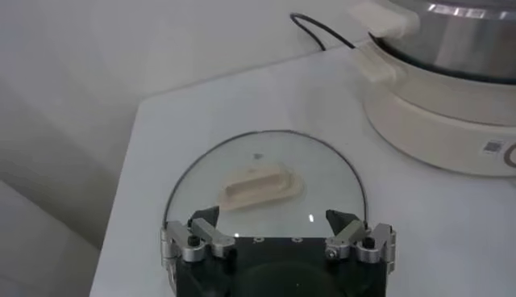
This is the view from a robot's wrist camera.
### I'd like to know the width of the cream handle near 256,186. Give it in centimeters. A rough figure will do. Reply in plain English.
The real-world width of the cream handle near 256,186 is close to 5cm.

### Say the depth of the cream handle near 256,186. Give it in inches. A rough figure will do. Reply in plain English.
The distance between the lens and the cream handle near 256,186 is 14in.

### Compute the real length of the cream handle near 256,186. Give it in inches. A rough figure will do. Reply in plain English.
Measured end to end, the cream handle near 256,186 is approximately 4in.

